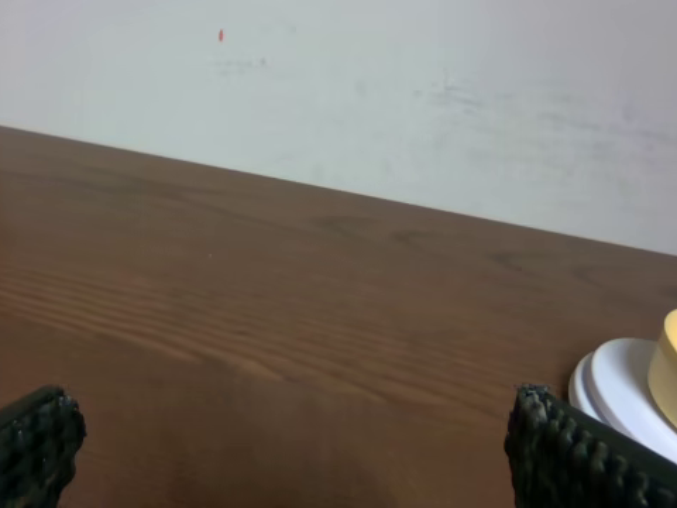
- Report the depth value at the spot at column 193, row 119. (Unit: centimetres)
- 57.2 centimetres
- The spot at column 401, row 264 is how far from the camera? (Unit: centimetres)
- 47.5 centimetres
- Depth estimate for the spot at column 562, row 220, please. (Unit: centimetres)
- 62.5 centimetres
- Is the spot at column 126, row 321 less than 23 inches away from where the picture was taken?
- yes
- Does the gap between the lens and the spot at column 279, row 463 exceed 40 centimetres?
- no
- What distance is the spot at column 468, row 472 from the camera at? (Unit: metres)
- 0.279 metres
